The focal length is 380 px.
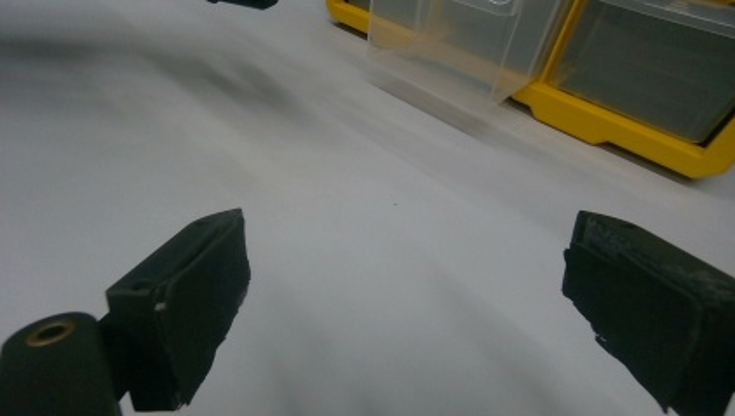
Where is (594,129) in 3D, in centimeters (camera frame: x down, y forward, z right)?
(-6.0, 28.9, 17.4)

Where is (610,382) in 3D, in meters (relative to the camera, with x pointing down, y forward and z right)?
(0.074, 0.158, 0.103)

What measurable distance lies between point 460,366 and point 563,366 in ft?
0.149

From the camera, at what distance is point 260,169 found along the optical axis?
0.236 metres

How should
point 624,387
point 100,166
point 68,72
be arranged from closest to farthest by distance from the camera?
point 624,387 < point 100,166 < point 68,72

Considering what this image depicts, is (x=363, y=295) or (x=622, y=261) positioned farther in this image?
(x=363, y=295)

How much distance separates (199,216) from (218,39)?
0.248m

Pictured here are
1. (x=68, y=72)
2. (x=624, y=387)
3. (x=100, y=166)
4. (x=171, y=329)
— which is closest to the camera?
(x=171, y=329)

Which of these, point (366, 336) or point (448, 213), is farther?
point (448, 213)

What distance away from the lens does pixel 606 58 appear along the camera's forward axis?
27.3cm

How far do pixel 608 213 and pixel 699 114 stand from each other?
9.6 cm

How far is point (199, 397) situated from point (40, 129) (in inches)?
8.57

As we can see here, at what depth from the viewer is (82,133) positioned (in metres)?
0.244

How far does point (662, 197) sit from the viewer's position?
257 millimetres

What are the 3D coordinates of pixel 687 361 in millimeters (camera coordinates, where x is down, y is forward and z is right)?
(25, 60, 51)

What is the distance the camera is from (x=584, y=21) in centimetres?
27.1

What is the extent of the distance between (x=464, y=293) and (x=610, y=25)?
222 millimetres

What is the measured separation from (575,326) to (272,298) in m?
0.142

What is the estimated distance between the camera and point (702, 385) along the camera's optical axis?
0.198ft

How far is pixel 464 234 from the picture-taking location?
21.3 centimetres

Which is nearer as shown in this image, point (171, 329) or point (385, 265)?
point (171, 329)

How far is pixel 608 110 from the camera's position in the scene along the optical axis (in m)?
0.286

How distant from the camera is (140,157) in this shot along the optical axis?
23.2 centimetres
